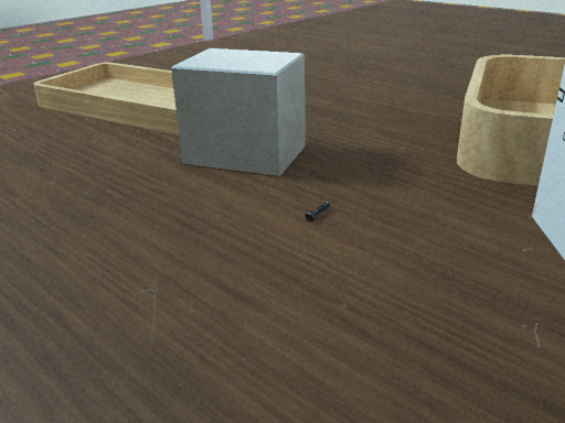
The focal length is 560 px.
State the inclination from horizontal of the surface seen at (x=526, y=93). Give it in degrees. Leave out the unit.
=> 90
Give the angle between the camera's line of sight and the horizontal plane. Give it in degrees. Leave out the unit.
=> 29
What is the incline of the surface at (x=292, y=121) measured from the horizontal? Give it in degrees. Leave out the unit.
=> 90
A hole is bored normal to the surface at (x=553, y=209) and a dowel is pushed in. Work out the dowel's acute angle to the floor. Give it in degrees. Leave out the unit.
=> 0
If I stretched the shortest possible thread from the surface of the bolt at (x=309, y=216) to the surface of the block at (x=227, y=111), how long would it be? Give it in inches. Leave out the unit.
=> 2
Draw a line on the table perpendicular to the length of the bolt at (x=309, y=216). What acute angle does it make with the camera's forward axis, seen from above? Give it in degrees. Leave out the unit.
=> 51
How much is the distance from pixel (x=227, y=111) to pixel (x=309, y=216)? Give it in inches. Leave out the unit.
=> 3
